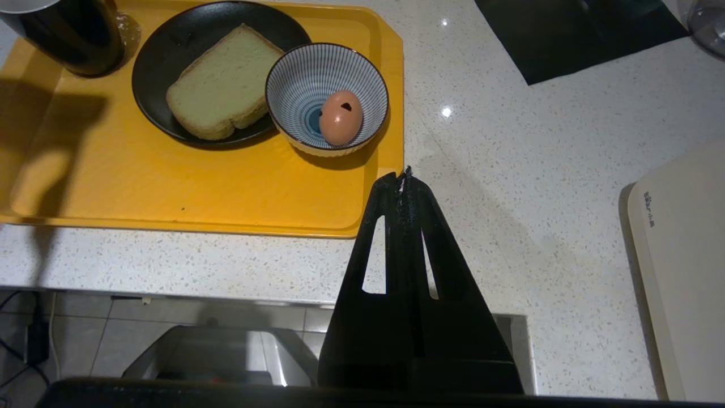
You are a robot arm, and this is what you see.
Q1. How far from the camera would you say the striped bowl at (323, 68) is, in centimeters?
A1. 36.4 centimeters.

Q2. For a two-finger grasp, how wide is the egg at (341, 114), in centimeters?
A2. 4.0 centimeters.

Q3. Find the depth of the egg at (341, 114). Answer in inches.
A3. 13.3 inches.

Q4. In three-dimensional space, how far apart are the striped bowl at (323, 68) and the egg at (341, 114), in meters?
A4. 0.061 meters.

